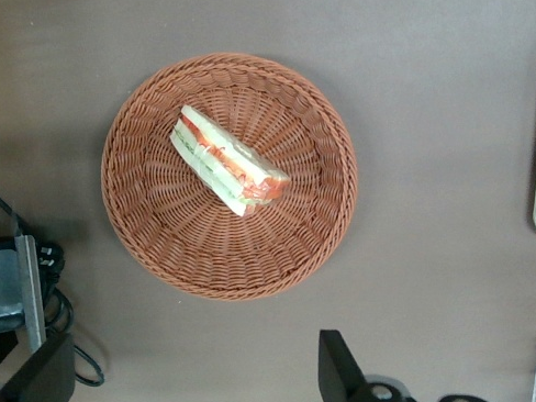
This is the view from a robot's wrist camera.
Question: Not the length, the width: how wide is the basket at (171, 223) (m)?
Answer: Roughly 0.293 m.

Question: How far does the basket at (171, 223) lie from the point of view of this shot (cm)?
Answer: Roughly 53.3 cm.

